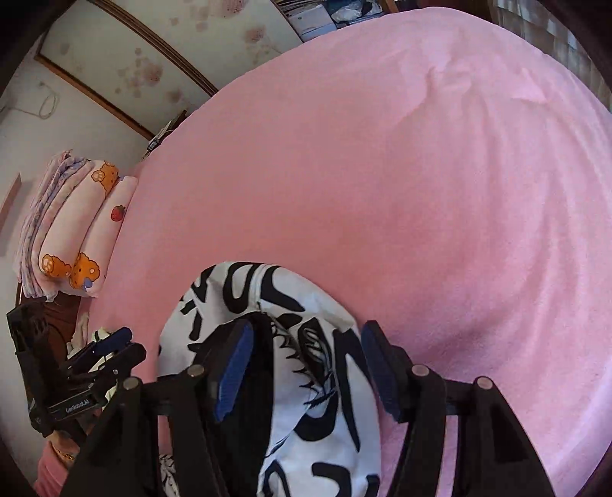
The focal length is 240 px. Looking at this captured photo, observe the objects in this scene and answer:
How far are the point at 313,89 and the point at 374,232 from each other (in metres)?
0.33

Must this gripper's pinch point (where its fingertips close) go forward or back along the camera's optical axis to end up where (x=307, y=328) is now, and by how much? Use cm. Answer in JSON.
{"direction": "forward", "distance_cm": 3.0}

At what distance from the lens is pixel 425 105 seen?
20.6 centimetres

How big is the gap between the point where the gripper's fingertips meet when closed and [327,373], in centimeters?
3.9

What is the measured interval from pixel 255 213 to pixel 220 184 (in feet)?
0.43

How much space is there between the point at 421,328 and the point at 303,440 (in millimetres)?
113

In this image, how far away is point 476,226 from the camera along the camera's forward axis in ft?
0.47

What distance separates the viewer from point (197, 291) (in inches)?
8.33

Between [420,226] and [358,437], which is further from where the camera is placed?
[420,226]

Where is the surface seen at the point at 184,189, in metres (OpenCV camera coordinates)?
(-0.271, -0.162, 0.450)

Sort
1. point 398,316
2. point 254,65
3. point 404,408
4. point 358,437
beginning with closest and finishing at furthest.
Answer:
1. point 404,408
2. point 358,437
3. point 398,316
4. point 254,65

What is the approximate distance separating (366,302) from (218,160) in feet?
1.30

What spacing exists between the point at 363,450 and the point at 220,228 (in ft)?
1.00

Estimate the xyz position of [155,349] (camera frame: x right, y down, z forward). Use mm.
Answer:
(-247, 141, 307)

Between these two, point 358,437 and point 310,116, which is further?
point 310,116

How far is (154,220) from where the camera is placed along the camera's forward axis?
49.6 cm

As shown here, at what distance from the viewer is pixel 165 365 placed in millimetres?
204

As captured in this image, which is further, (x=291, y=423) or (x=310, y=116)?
(x=310, y=116)

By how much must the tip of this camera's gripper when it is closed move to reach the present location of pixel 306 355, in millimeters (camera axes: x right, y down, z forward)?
(-2, 26, 22)

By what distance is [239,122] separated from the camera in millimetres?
436

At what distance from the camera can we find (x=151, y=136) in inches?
57.41

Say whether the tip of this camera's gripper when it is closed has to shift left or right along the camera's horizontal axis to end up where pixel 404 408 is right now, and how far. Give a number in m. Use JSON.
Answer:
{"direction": "right", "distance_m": 0.031}

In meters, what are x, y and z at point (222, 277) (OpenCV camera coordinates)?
(-0.078, 0.013, 0.208)

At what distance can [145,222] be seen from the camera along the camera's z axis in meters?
0.55

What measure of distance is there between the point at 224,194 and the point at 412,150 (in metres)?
0.27

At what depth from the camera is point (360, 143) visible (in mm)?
235

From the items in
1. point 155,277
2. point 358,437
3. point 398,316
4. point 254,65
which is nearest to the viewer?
point 358,437
